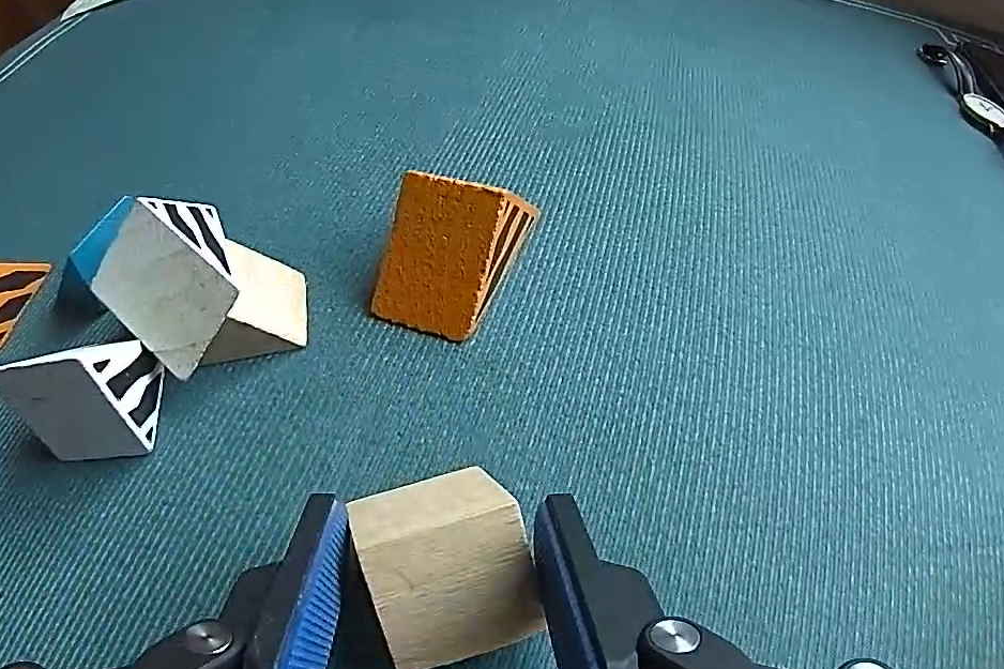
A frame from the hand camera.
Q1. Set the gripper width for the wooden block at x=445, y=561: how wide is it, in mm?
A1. That'd be about 28 mm.

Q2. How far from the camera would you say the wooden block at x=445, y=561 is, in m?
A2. The depth is 0.108 m.

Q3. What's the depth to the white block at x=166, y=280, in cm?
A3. Looks like 15.4 cm.

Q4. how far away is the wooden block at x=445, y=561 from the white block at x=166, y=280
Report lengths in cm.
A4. Straight line: 9.9 cm.

